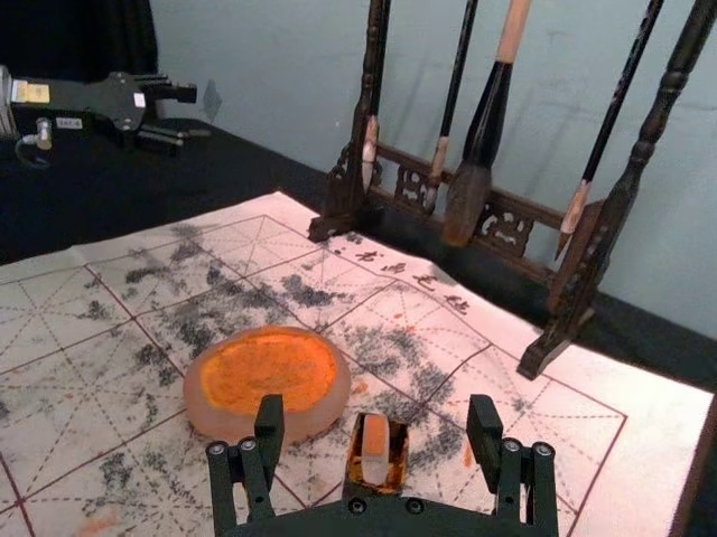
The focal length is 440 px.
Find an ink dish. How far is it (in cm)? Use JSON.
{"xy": [271, 379], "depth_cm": 28.0}
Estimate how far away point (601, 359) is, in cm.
34.0
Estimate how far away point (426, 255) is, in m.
0.461
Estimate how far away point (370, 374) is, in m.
0.312
